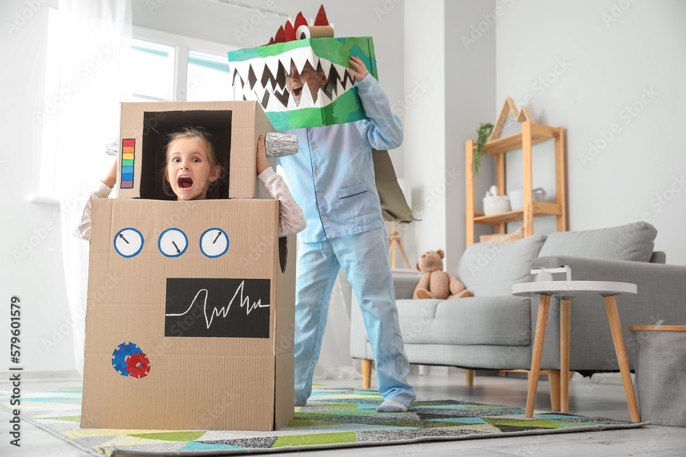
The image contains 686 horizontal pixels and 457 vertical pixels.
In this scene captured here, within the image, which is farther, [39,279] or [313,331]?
[39,279]

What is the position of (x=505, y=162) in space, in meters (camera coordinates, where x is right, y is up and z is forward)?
(1.04, 0.42, 3.94)

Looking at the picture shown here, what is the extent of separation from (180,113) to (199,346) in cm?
52

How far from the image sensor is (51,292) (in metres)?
3.12

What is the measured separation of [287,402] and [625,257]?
4.90 ft

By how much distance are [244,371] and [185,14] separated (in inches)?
112

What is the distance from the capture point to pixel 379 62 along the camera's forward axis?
4.20m

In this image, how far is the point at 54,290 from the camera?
3.12 metres

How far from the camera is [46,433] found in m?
1.36

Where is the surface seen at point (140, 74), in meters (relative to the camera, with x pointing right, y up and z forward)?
(-1.14, 0.87, 3.49)

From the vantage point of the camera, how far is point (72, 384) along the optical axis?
8.95 ft

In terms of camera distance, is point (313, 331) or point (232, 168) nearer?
point (232, 168)

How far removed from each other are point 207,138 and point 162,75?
93.9 inches

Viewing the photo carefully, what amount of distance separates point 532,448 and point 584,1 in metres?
2.97

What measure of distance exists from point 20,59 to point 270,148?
239cm

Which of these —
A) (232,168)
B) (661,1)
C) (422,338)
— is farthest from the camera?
(661,1)

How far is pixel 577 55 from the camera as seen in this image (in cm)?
346

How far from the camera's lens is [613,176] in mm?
3178

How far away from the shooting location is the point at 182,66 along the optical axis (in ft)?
11.6

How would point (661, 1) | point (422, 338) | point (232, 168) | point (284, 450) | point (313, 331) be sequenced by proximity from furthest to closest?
point (661, 1)
point (422, 338)
point (313, 331)
point (232, 168)
point (284, 450)

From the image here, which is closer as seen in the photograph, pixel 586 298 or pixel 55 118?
pixel 586 298

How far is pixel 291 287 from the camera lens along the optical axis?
59.3 inches

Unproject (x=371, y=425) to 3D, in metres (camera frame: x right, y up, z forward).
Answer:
(0.07, -0.47, 1.47)
